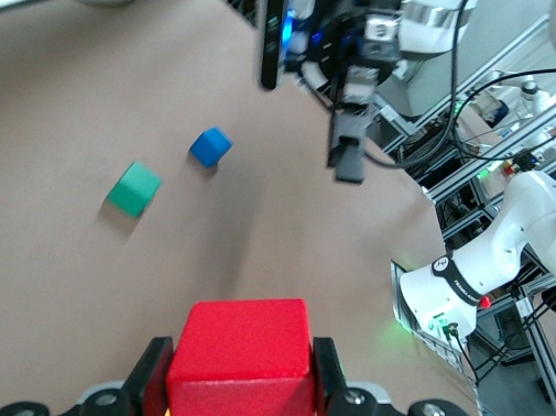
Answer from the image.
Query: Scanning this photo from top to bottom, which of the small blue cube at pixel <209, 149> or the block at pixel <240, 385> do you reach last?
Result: the block
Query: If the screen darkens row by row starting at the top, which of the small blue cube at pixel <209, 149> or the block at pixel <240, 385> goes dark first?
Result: the small blue cube
